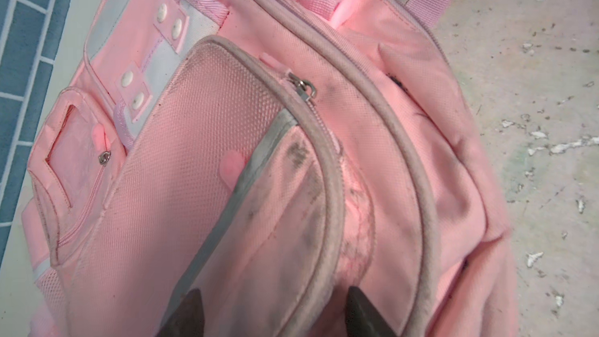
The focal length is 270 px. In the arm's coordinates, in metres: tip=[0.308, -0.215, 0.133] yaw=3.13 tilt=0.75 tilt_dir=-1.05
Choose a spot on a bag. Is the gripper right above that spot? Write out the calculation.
Bag: pixel (257, 160)
Where the gripper would land: (339, 239)
Gap right in the image ~ -0.009 m
Gap up in the image ~ 0.046 m
Image right, in the arm's axes = (cos(yaw), sin(yaw)) = (cos(3.13), sin(3.13)) = (-1.000, 0.012)
Image up, in the arm's axes = (-sin(yaw), cos(yaw)) = (-0.012, -1.000)
Move = gap right * image right + gap up * image up = -0.009 * (-1.000, 0.012) + 0.046 * (-0.012, -1.000) = (0.008, -0.046) m
Goal = tip + move = (0.308, -0.215) + (0.008, -0.046) = (0.316, -0.261) m
Distance to move = sqrt(0.008**2 + (-0.046)**2) = 0.047 m
Lined up (within 0.02 m)? 0.047 >= 0.02, so no
